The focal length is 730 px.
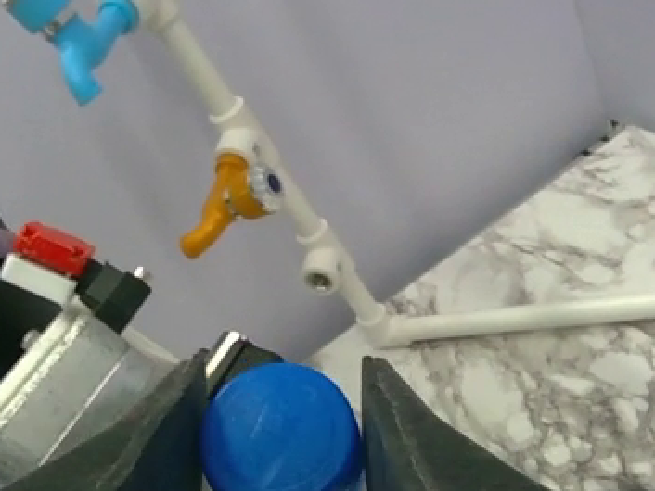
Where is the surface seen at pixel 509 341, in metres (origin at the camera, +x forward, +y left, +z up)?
(0.728, -0.181, -0.097)

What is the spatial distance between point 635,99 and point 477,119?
7.32 inches

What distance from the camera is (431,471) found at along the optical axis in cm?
8.5

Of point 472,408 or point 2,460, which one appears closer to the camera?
point 2,460

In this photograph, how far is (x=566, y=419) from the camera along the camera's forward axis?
63.5 centimetres

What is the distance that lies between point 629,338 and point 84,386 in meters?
0.60

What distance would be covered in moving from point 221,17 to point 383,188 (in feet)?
0.87

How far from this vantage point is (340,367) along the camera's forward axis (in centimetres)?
80.9

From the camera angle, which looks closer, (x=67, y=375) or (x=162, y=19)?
(x=67, y=375)

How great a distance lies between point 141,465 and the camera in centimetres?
9.3

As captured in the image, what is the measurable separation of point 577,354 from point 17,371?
0.60m

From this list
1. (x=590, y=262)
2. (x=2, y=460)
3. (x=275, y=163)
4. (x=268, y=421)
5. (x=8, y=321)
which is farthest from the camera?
(x=590, y=262)

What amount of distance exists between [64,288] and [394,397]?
103 millimetres

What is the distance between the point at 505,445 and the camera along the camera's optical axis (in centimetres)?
64.4

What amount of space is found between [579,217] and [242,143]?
0.41 metres

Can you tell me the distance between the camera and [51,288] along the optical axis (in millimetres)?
182

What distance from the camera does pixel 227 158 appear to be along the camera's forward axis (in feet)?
1.98

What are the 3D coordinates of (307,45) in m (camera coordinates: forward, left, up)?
(0.733, 0.021, 0.199)

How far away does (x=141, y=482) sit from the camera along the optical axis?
92 mm

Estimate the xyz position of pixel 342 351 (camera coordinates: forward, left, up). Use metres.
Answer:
(0.827, -0.017, -0.121)

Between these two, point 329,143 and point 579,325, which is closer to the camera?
point 579,325

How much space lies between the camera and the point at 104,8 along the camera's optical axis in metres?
0.51

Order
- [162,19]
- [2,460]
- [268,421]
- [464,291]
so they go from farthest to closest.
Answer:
[464,291] > [162,19] > [2,460] > [268,421]
